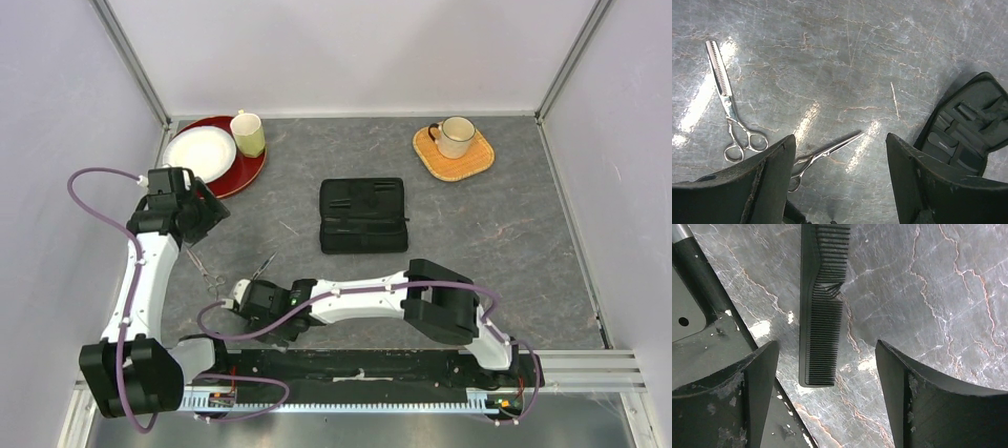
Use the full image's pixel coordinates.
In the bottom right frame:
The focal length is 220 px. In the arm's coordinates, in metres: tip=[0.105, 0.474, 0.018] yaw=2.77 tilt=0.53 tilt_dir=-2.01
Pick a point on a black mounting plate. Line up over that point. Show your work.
Black mounting plate: at (682, 320)
Where the gripper would land: (827, 343)
Offset right in the image ~ -0.092 m
Offset up in the image ~ 0.021 m
Image right, in the arm's axes = (cos(yaw), sin(yaw)) = (cos(2.77), sin(2.77)) = (-0.932, 0.363)
Image up, in the arm's axes = (-sin(yaw), cos(yaw)) = (-0.363, -0.932)
Move = offset right * image right + offset up * image up = -0.092 * (-0.932, 0.363) + 0.021 * (-0.363, -0.932) = (0.078, -0.053) m
Goal = tip + move = (0.105, 0.474) + (0.078, -0.053) = (0.183, 0.421) m
Distance to move = sqrt(0.078**2 + (-0.053)**2) = 0.094 m
Lined up to begin with (within 0.02 m)? 0.094 >= 0.02, so no
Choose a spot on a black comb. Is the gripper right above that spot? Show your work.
Black comb: at (822, 292)
Where the gripper would land: (827, 343)
Offset right in the image ~ -0.002 m
Offset up in the image ~ 0.037 m
Image right, in the arm's axes = (cos(yaw), sin(yaw)) = (cos(2.77), sin(2.77)) = (-0.932, 0.363)
Image up, in the arm's axes = (-sin(yaw), cos(yaw)) = (-0.363, -0.932)
Move = offset right * image right + offset up * image up = -0.002 * (-0.932, 0.363) + 0.037 * (-0.363, -0.932) = (-0.012, -0.035) m
Goal = tip + move = (0.105, 0.474) + (-0.012, -0.035) = (0.093, 0.439) m
Distance to move = sqrt((-0.012)**2 + (-0.035)**2) = 0.037 m
Lined up (within 0.02 m)? 0.037 >= 0.02, so no
